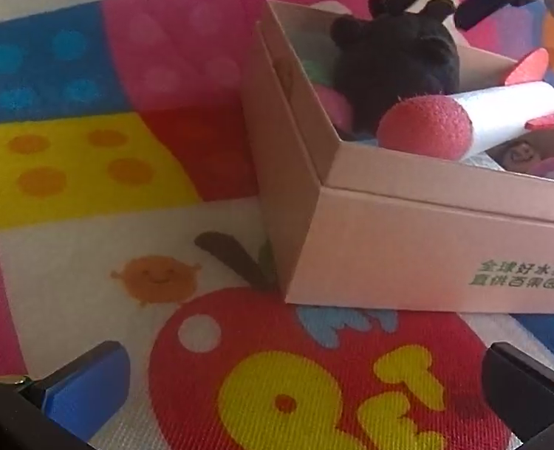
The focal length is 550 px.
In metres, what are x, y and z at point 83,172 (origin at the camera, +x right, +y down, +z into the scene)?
(-0.092, -0.024, 0.250)

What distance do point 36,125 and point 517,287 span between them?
0.26 m

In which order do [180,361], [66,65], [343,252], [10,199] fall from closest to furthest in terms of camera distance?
[180,361]
[343,252]
[10,199]
[66,65]

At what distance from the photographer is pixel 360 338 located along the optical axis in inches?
7.97

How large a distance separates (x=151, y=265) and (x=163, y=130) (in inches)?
4.64

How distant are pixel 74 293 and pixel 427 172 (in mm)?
130

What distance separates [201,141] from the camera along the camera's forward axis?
302 mm

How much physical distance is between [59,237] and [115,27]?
192 millimetres

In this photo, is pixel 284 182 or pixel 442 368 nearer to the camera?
pixel 442 368

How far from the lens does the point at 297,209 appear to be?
203 mm

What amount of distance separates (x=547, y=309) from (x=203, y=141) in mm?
200

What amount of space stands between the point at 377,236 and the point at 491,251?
5.1 cm

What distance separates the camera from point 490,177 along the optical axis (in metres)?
0.19

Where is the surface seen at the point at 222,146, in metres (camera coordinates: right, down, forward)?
(-0.030, -0.043, 0.303)

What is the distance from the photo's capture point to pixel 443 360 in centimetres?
20.1

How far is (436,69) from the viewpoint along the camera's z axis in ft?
0.92

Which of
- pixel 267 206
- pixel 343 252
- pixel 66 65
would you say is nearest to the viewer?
pixel 343 252

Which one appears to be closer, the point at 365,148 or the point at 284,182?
the point at 365,148

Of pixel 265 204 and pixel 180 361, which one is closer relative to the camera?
pixel 180 361

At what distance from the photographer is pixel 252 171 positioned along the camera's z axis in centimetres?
28.6

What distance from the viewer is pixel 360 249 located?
19.6cm

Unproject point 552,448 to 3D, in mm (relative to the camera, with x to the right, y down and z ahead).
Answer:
(41, 34, 71)

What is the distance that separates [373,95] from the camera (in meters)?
0.29
